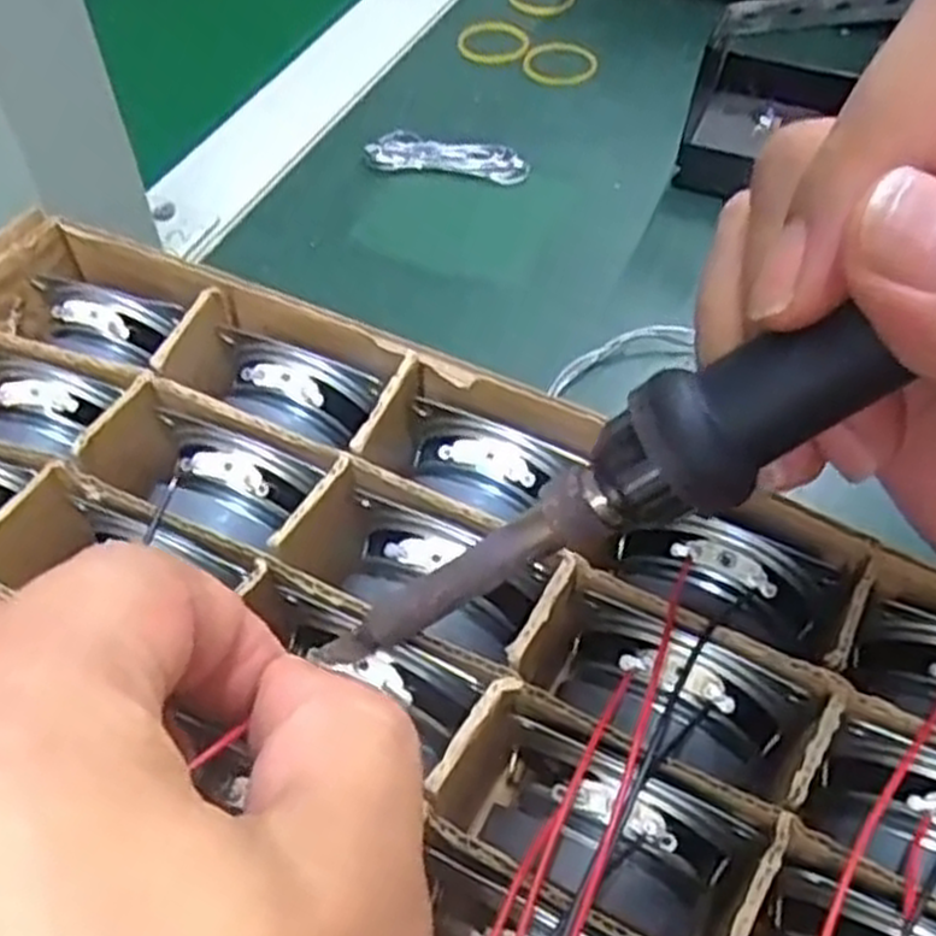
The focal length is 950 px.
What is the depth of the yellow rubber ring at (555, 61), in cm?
41.1
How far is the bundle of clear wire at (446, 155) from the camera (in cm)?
36.3
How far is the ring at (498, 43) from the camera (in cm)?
42.5
